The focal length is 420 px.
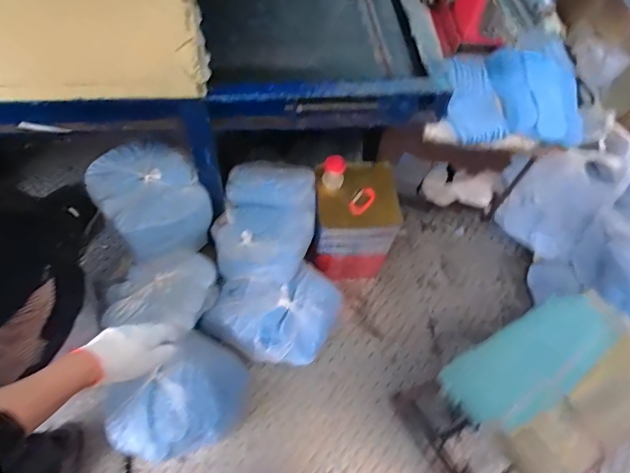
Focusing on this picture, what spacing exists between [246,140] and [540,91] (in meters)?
0.927

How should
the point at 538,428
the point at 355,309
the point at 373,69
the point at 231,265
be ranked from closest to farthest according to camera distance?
the point at 538,428 < the point at 373,69 < the point at 231,265 < the point at 355,309

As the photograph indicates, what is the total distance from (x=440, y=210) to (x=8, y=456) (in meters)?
1.476

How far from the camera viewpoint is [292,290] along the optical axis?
1227mm

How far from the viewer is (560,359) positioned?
0.863m

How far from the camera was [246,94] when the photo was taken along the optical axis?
89.2cm

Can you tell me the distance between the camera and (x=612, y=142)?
1277mm

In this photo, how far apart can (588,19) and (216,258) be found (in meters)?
1.279

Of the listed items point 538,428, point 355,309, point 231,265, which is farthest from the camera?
point 355,309

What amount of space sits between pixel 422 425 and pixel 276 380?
1.451ft

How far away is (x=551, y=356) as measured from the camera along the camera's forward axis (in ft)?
2.826

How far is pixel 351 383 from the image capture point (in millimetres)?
1312

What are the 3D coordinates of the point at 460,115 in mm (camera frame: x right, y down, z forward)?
(341, -285, 1016)

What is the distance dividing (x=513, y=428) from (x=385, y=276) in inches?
27.75

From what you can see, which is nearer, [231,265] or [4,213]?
[4,213]

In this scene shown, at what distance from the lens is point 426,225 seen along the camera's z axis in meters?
1.597

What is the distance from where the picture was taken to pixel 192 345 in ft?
3.796

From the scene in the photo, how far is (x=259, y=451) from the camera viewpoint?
117.8cm

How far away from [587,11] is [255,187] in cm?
108.7

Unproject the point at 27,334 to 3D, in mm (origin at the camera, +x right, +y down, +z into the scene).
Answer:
(-568, 194, 810)

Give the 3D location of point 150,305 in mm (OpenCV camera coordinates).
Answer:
(-458, 191, 1158)

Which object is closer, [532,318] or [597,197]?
[532,318]

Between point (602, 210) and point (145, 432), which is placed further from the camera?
point (602, 210)
